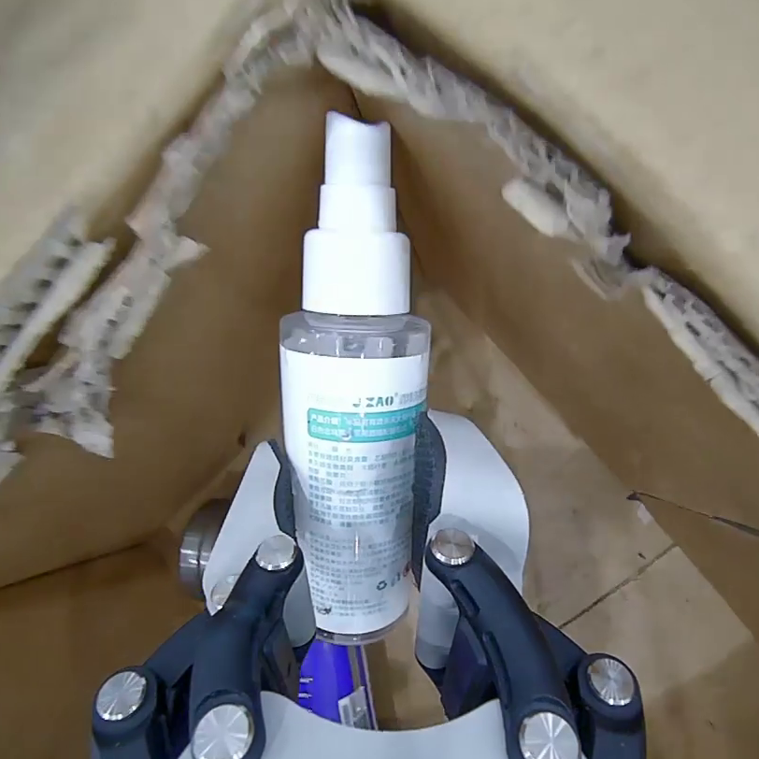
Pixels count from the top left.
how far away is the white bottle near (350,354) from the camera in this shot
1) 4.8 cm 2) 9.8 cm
2) 9.8 cm
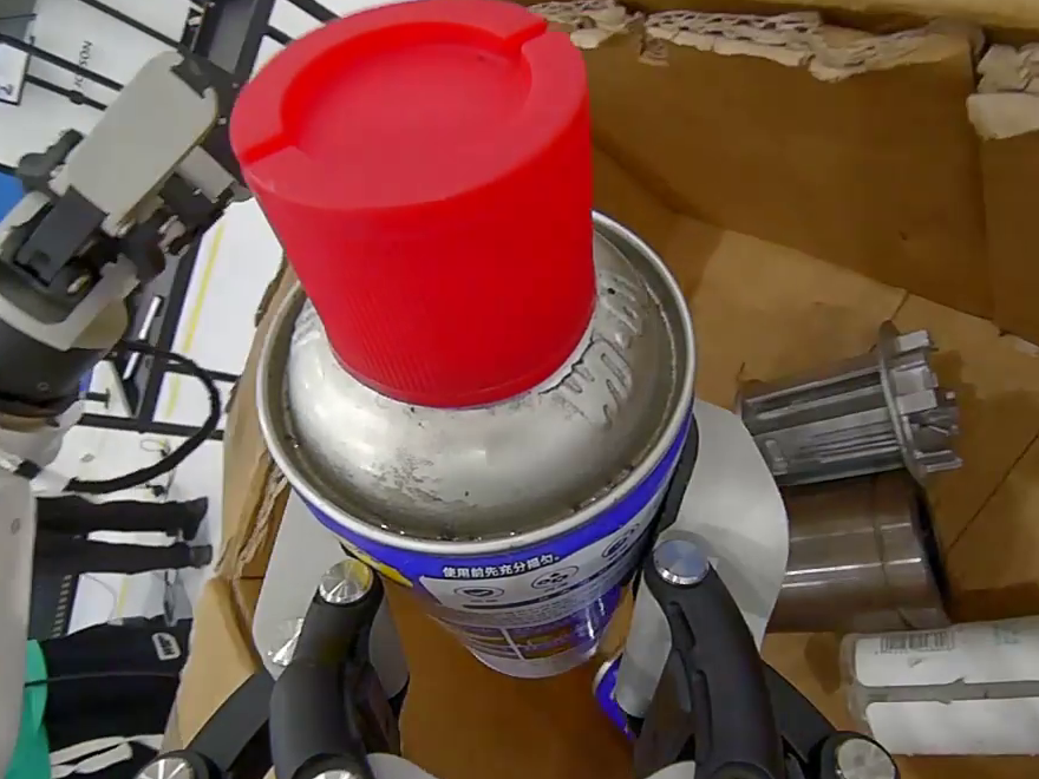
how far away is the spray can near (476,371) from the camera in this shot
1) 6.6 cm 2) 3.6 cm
1) 6.6 cm
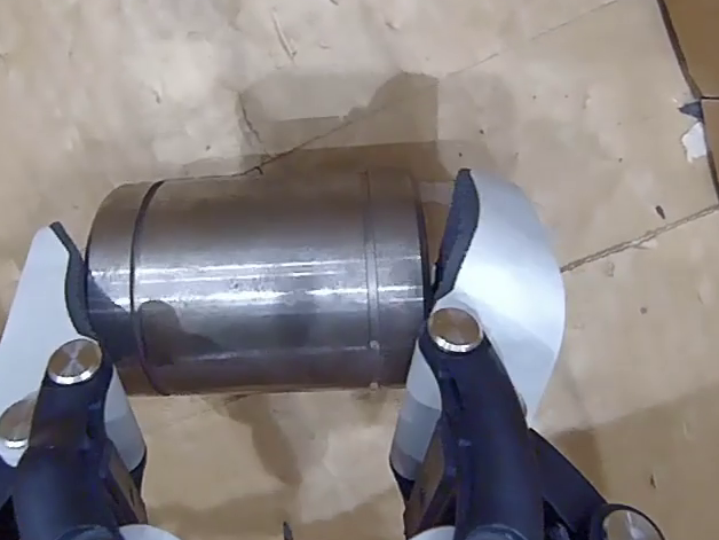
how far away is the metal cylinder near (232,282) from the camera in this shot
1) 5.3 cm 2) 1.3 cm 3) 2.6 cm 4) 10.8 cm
4) 10.8 cm
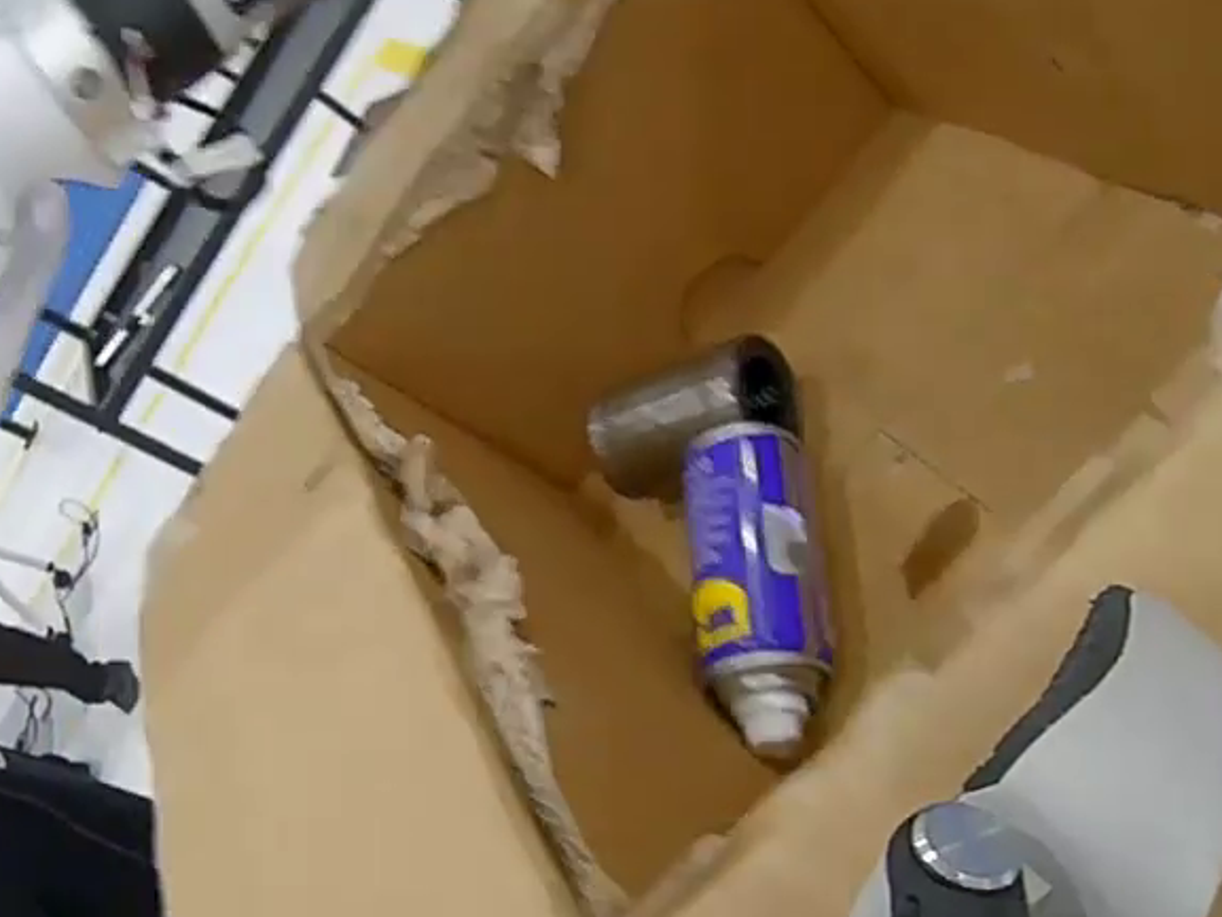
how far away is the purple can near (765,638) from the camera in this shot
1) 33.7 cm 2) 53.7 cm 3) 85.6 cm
1) 33.7 cm
